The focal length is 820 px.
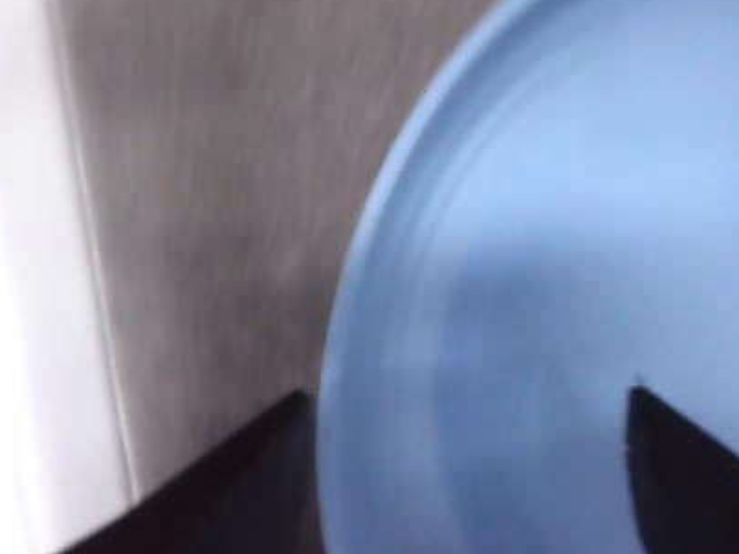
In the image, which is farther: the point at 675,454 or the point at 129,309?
the point at 129,309

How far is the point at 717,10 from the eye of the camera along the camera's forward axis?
17.2 centimetres

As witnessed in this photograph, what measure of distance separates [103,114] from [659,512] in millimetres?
112

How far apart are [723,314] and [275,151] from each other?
105mm

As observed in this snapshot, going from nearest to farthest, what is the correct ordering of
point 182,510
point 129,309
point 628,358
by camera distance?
point 182,510, point 129,309, point 628,358

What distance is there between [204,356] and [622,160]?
0.305 ft

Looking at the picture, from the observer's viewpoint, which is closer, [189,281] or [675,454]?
[675,454]

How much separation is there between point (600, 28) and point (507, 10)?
21mm

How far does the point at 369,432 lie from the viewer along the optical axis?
0.518ft

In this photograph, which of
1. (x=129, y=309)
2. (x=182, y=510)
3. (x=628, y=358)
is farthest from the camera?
(x=628, y=358)

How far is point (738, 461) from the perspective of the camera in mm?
94

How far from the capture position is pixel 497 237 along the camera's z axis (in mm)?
164

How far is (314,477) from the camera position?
16.2 centimetres

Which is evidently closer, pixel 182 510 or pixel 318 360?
pixel 182 510

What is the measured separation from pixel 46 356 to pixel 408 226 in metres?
0.067

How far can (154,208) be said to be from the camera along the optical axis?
0.155 meters

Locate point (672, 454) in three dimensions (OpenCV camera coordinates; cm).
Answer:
(3.6, 2.1, 9.6)

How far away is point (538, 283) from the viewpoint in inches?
6.62

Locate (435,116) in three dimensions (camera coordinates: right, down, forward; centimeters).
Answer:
(1.3, -3.1, 15.8)

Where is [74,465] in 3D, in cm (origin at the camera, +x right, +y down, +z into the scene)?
(-5.2, 3.3, 15.7)

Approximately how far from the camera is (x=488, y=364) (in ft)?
0.548

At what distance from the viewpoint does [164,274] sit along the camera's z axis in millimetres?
156
